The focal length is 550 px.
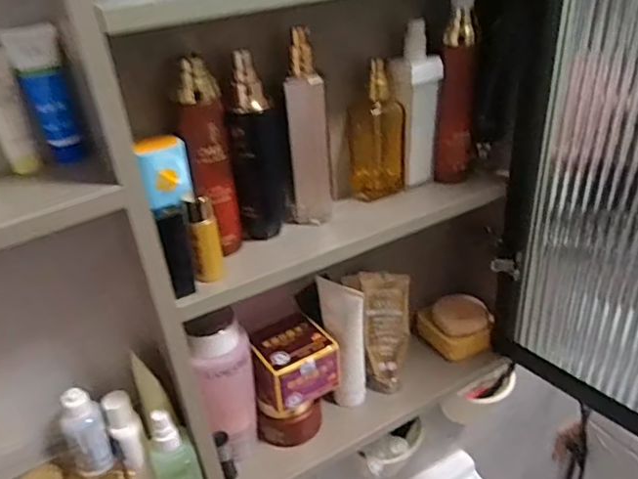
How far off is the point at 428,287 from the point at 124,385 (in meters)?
0.432

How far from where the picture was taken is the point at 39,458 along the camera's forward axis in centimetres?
53.7

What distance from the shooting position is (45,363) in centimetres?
51.2

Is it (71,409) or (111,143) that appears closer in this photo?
(111,143)

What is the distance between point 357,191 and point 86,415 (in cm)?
34.3

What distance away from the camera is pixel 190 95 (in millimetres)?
428

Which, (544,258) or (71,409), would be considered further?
(544,258)

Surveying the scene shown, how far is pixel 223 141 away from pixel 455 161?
0.257 metres

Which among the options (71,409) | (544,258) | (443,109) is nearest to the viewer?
(71,409)

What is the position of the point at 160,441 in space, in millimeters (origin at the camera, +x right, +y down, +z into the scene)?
(-145, 185, 502)

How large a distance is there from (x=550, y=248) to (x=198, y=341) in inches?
20.16

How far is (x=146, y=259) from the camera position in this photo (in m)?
0.407

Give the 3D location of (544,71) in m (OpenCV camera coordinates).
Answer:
(0.206, -0.153, 0.520)

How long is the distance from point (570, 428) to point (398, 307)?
82.2cm

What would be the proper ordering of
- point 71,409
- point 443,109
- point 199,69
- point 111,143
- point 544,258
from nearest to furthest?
point 111,143
point 199,69
point 71,409
point 443,109
point 544,258

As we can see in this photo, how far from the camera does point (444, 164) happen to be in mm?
587

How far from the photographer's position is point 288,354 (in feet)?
1.866

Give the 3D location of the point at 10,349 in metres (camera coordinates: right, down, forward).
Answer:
(-0.282, 0.101, 0.493)

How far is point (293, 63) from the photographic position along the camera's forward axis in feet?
1.545

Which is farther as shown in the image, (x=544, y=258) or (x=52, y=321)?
(x=544, y=258)

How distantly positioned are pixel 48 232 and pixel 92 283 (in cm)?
6.4

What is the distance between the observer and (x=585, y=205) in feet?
2.437

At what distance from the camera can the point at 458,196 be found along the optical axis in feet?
1.898
